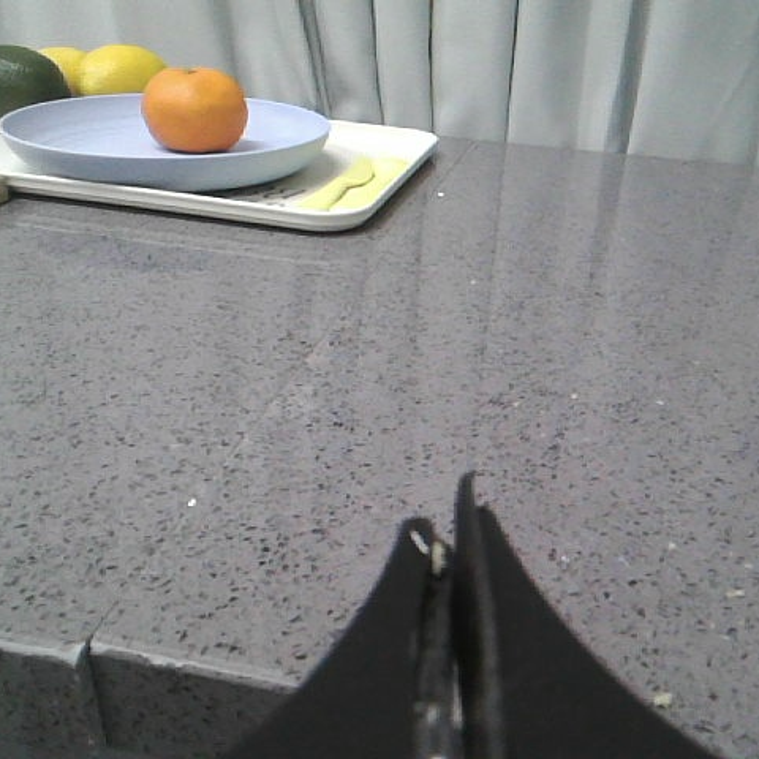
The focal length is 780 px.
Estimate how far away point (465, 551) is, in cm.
10.0
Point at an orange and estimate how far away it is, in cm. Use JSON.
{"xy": [193, 106], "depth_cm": 55.9}
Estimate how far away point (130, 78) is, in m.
0.667
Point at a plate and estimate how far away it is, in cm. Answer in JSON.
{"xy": [95, 138], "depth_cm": 61.0}
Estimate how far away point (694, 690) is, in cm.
19.1
